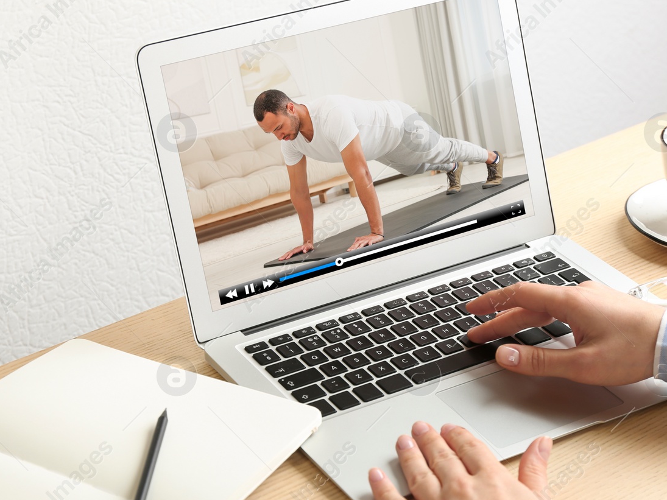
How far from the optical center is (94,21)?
1.33 metres

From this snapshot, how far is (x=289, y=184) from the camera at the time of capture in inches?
28.6

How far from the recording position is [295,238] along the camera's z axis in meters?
0.74

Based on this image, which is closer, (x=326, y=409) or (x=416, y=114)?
(x=326, y=409)

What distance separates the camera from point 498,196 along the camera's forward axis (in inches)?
31.8

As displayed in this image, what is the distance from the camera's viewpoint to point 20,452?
58 cm

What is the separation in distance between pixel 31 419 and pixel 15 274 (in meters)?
0.93

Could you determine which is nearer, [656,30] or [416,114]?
[416,114]

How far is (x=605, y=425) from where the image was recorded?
2.01 ft

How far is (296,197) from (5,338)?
3.39 feet

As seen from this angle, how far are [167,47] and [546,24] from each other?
137cm

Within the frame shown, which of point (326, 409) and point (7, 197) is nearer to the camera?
point (326, 409)

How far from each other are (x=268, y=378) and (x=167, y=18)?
955 mm

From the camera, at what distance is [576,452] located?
0.59 m

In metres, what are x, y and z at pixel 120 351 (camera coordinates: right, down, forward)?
(-0.22, 0.10, 0.72)

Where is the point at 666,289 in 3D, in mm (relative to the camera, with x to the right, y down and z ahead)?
(355, 42, 785)

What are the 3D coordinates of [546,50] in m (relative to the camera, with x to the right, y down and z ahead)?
(0.53, -0.50, 1.83)

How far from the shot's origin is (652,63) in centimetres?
200

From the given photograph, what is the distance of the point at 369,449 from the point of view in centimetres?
60

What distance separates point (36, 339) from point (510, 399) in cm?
120

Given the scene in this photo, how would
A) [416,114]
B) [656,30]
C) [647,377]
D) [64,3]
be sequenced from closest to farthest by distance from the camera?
1. [647,377]
2. [416,114]
3. [64,3]
4. [656,30]

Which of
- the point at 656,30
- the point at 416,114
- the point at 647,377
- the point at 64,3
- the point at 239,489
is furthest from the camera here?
the point at 656,30

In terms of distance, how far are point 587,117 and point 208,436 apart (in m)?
1.69
